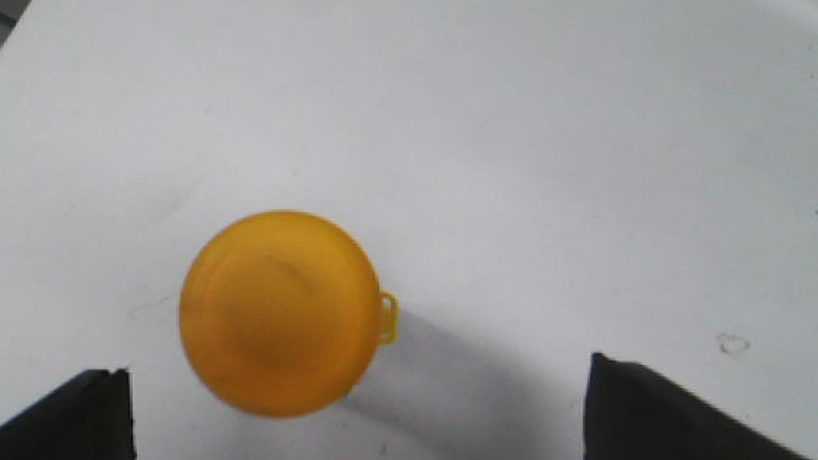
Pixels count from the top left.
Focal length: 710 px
Prompt: Before I do anything, I need to know how wide the yellow button @ (287, 313) is. Measure in millimetres. No need to be exact. Format: JSON
Response: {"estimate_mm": 38}

Prompt: What depth would a depth sensor at the camera report for the yellow button @ (287, 313)? Measure in millimetres. No need to be exact. Format: JSON
Response: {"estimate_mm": 131}

